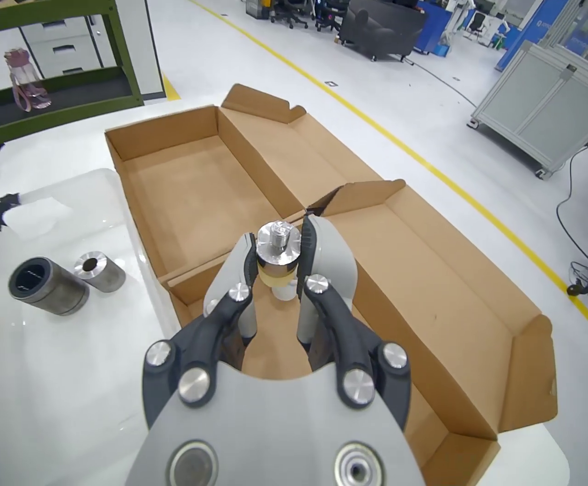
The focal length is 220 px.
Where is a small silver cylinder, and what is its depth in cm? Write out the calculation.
Position in the image: (94, 267)
Edges: (79, 258), (122, 285)
Span in pixels = sqrt((122 - 79)^2 + (285 - 258)^2) = 51 px
True span ≈ 6.1 cm
Distance from the camera = focal length * true span / span in pixels = 220 * 6.1 / 51 = 26.3 cm
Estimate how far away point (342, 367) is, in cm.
6.2
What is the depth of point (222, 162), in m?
0.452
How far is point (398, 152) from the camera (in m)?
1.677
